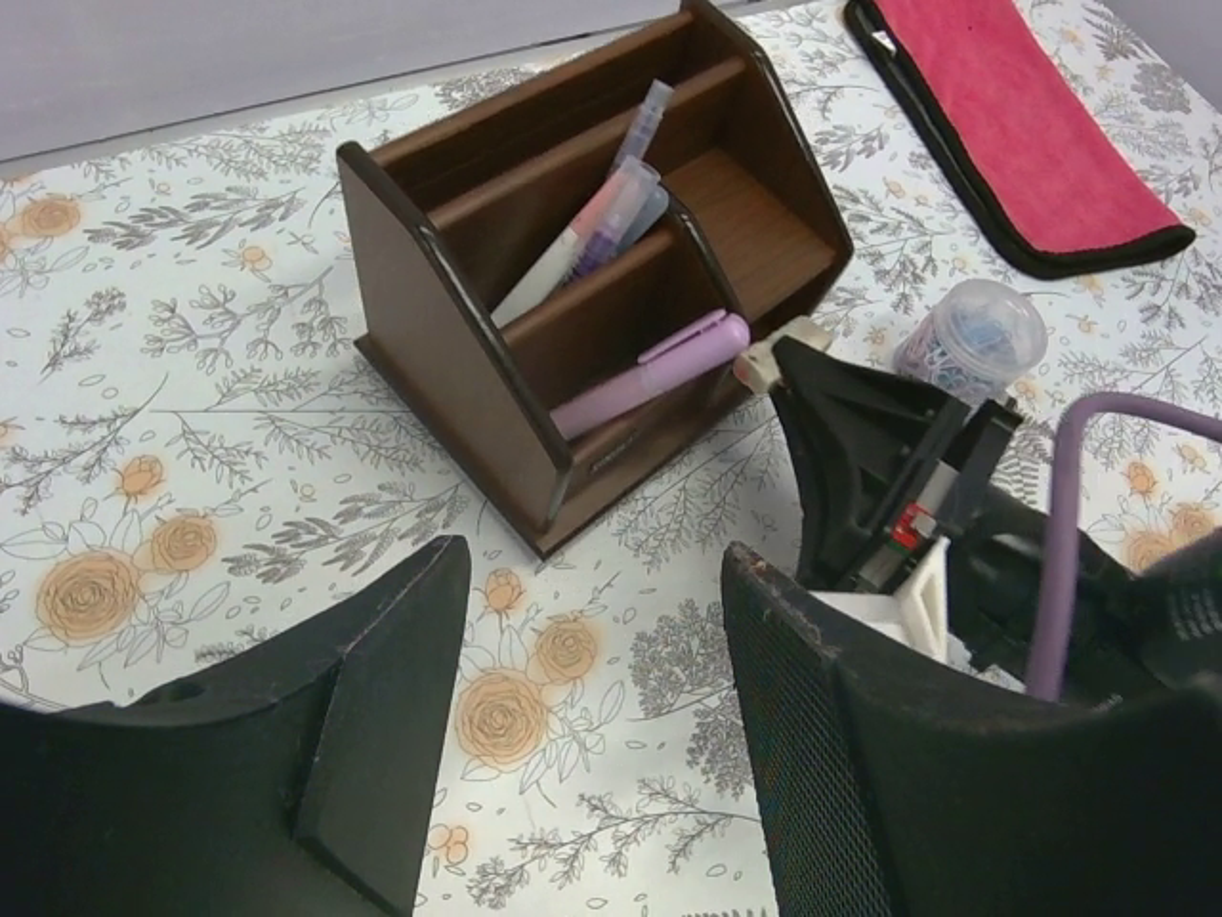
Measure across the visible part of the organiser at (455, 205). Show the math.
Real span ≈ 21.9 cm
Edge pixels: (396, 390), (780, 87)
Span in the image = √((780 − 396)² + (390 − 87)²) = 489 px
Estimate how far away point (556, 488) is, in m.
0.296
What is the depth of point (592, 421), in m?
0.311
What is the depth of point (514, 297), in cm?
30.2
